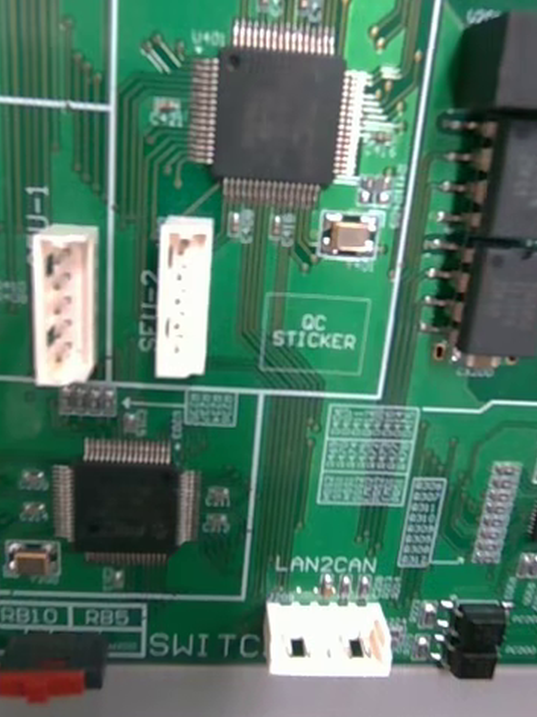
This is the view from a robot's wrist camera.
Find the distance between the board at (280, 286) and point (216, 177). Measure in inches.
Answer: Straight line: 0.4 inches.
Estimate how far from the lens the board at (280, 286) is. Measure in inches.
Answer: It's roughly 2.0 inches from the lens.
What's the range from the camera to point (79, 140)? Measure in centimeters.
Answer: I'd estimate 4.6 centimeters.
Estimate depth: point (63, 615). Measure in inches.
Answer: Estimated at 2.5 inches.
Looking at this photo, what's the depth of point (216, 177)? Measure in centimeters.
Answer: 4.8 centimeters from the camera.
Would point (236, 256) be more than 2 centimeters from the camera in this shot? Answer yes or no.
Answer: Yes
